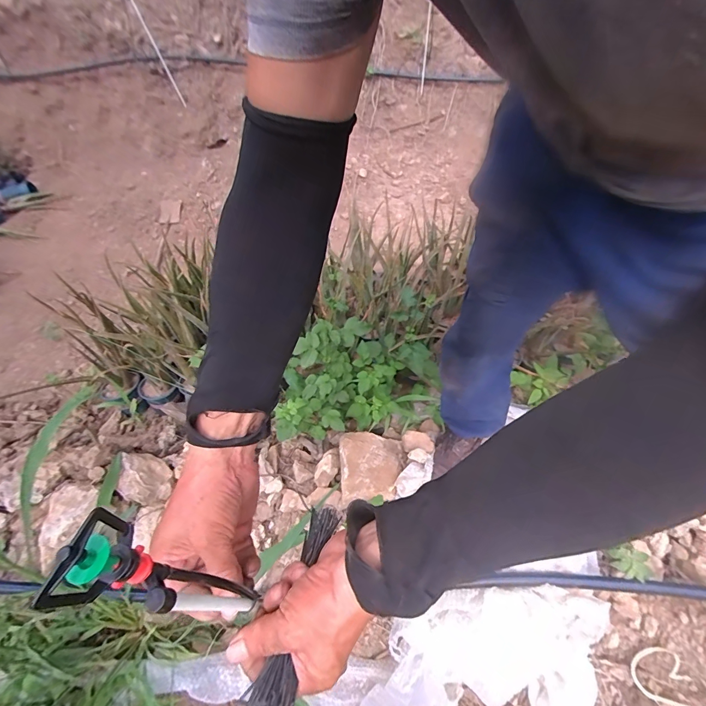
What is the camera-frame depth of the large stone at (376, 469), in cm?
87.4
